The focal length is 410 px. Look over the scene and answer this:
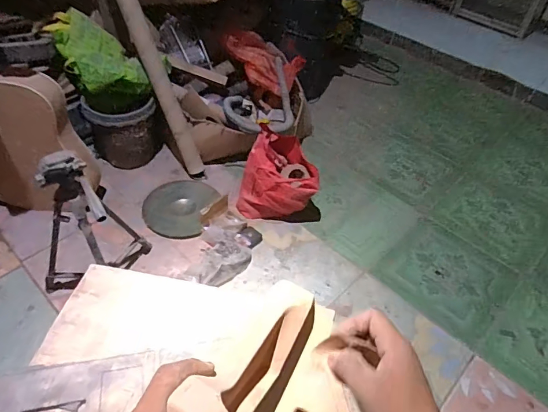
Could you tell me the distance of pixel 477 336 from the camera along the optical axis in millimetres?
1233

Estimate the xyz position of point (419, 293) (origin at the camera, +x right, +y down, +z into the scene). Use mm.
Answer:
(465, 280, 1309)

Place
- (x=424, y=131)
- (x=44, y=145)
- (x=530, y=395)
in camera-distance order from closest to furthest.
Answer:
(x=530, y=395) < (x=44, y=145) < (x=424, y=131)

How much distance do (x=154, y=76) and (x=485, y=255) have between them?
1.299 metres

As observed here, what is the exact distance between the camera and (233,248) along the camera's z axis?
1298 millimetres

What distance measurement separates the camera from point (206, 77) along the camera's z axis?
167.7cm

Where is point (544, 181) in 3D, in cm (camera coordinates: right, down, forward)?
(109.4, -9.7, 165.7)

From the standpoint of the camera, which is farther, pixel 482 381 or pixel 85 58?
pixel 85 58

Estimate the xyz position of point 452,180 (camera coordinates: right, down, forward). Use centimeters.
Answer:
(73.7, -10.6, 169.2)

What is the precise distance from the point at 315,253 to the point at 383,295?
26.3 cm

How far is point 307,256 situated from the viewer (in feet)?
4.595

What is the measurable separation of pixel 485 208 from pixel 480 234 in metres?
0.162

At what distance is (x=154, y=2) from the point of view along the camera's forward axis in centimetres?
166.3

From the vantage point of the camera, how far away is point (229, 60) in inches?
70.47

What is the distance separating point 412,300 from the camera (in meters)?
1.321

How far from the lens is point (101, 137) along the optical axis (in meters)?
1.588

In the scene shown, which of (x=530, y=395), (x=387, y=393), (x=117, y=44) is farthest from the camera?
(x=117, y=44)

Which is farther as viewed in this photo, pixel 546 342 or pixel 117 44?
pixel 117 44

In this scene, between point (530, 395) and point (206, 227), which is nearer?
point (530, 395)

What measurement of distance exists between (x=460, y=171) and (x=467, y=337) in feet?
2.480

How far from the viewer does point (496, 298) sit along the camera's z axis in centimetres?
125.2

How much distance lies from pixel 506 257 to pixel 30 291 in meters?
1.552

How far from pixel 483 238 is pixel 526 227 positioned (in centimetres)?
19.3
